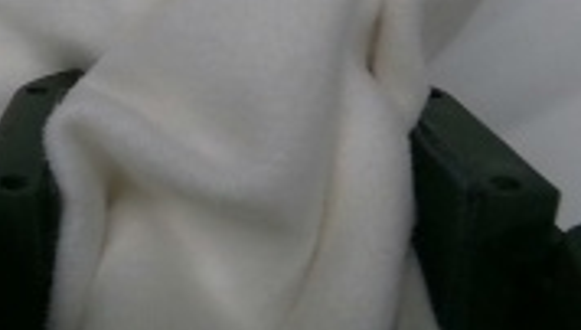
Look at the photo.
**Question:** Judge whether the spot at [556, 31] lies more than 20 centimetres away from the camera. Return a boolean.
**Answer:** False

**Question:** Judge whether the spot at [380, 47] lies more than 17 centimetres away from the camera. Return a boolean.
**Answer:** False

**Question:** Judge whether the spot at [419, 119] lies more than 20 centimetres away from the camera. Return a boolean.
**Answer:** False

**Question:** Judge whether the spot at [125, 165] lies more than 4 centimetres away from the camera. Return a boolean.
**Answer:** True

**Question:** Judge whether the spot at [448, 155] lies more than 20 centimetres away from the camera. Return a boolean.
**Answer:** False

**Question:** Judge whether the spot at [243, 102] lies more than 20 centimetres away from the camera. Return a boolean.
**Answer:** False

